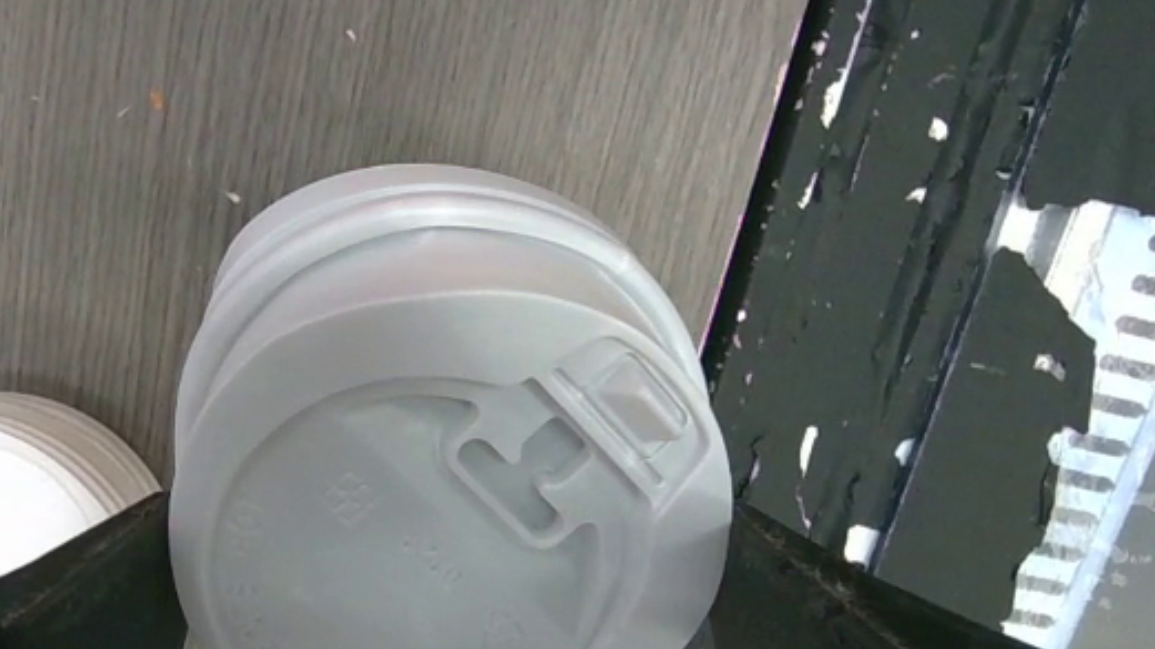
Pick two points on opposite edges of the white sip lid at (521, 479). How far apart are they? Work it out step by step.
Real span ~ 7.1 cm
Edge pixels: (178, 479), (728, 479)
Span in the image = 728 - 178 = 550 px
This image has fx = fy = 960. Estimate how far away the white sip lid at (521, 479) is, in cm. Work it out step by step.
Distance = focal length * real span / span in the image = 960 * 7.1 / 550 = 12.4 cm
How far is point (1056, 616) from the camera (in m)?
0.28
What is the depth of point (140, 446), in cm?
25.9
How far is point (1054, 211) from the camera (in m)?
0.25
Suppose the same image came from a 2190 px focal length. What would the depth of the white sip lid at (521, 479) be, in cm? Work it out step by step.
Distance = focal length * real span / span in the image = 2190 * 7.1 / 550 = 28.3 cm
